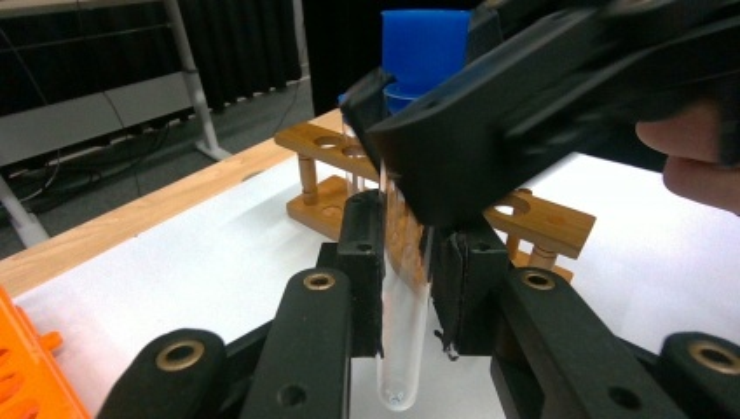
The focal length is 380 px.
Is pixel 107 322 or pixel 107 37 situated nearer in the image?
pixel 107 322

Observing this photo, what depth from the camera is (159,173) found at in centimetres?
169.5

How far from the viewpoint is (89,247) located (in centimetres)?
36.6

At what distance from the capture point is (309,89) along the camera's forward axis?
8.290 feet

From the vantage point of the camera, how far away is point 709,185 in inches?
4.55

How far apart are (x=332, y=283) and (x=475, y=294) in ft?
0.092

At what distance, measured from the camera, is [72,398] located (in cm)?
18.4

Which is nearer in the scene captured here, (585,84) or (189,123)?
(585,84)

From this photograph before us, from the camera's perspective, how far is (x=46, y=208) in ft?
4.864

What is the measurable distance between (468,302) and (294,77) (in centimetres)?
275.0

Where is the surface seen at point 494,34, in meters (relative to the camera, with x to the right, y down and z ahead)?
(0.034, -0.048, 0.102)

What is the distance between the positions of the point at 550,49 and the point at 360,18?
133.1cm

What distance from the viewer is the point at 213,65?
2103 mm

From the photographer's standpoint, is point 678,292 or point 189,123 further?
point 189,123

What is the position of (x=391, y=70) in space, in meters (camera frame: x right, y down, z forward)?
(0.004, -0.028, 0.077)

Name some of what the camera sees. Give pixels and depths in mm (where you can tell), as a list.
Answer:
- wooden rack (533,219): 216 mm
- clear test tube (404,288)

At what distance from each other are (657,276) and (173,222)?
420 millimetres

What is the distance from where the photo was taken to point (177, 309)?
276 millimetres
